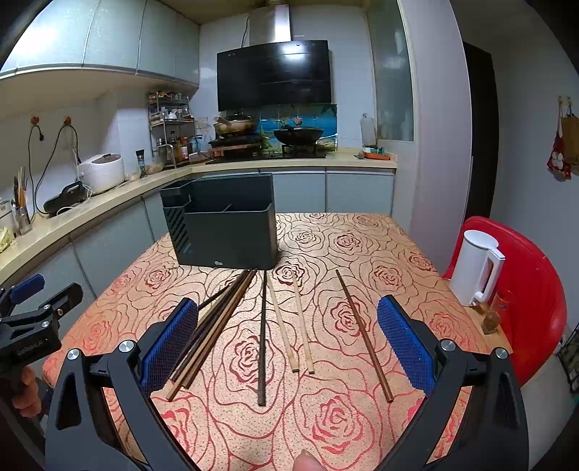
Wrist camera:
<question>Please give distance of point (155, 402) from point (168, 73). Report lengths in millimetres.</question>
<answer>The distance is about 1732 mm.</answer>
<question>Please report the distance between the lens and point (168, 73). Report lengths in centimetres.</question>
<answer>About 106.2 cm from the camera.</answer>
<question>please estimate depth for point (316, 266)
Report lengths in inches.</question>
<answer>16.1 in, roughly.</answer>
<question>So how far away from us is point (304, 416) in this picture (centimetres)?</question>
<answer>The camera is 16.4 cm from point (304, 416).</answer>
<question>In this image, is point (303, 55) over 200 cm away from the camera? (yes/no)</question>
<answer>No.</answer>
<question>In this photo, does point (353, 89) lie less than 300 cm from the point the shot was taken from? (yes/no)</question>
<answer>Yes.</answer>
